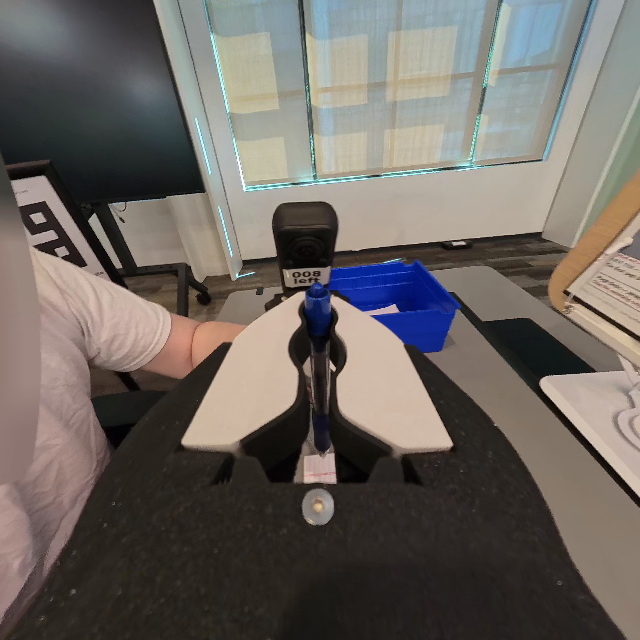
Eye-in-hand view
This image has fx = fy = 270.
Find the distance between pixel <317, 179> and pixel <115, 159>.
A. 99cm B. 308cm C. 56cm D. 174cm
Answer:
D
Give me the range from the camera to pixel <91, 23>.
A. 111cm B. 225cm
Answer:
A
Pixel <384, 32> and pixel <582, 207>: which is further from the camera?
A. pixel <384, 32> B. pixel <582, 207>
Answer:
B
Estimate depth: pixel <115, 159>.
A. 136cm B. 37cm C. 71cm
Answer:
A
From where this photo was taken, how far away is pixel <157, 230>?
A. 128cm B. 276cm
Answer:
B
